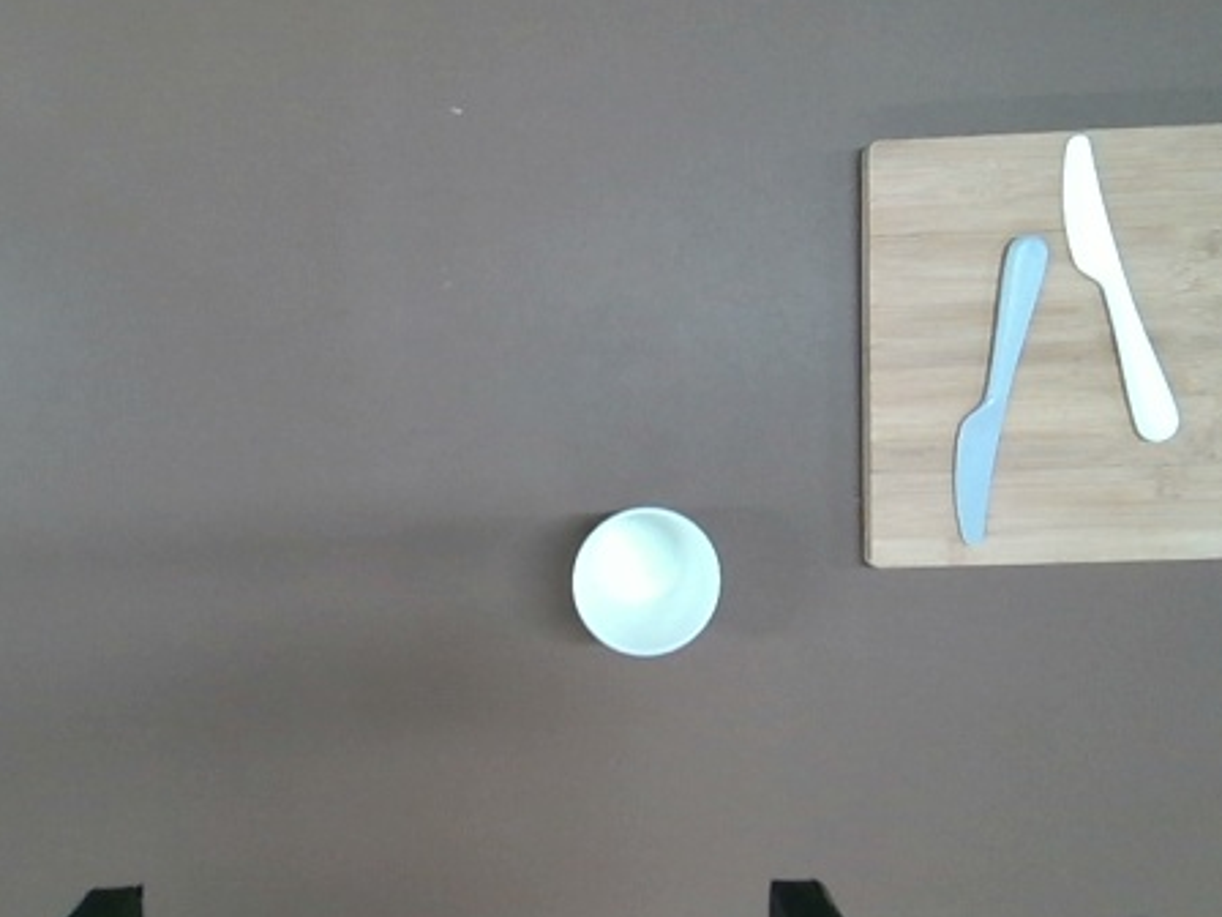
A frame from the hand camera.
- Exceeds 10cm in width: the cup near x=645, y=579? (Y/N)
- N
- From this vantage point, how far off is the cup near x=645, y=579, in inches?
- 23.8in
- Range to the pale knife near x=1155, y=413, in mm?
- 594mm
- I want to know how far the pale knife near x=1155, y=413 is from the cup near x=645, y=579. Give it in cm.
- 30.4cm
